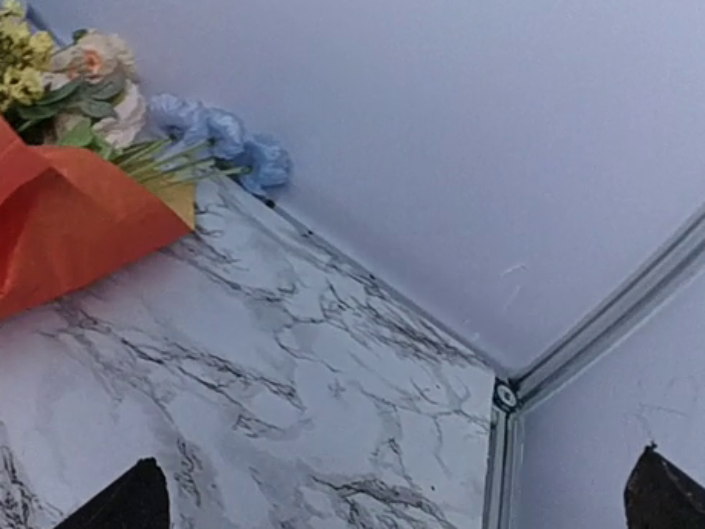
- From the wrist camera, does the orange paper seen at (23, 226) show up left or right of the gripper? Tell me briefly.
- left
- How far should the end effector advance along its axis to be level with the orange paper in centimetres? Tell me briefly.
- Roughly 12.4 centimetres ahead of the tips.
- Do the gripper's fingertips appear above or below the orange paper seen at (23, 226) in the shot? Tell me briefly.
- The gripper's fingertips appear below the orange paper seen at (23, 226) in the shot.
